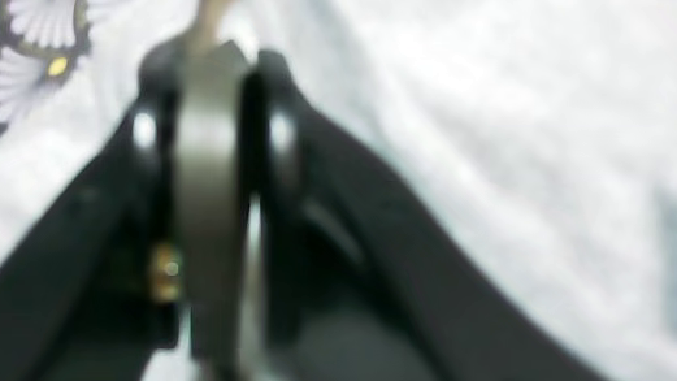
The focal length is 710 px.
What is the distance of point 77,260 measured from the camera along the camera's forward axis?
7.4cm

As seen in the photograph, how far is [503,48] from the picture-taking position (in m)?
0.151

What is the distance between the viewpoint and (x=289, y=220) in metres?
0.091

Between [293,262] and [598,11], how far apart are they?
9.9 cm

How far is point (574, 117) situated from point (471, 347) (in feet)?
0.311

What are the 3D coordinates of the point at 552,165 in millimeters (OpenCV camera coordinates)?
(42, -5, 149)

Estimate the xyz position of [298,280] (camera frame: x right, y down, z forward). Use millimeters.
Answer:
(-6, 12, 95)

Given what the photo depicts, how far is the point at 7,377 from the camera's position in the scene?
0.190 ft

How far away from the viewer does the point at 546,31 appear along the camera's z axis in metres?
0.153

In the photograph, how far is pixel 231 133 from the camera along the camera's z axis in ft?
0.303

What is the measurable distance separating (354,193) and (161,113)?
0.029 metres

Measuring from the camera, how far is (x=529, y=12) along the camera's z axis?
154mm

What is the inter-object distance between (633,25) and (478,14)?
0.032 metres

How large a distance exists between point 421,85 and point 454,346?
92 mm

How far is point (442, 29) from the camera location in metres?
0.153

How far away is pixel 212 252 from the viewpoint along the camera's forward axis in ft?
0.312

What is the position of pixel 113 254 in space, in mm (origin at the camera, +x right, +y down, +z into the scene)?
(-26, 7, 80)
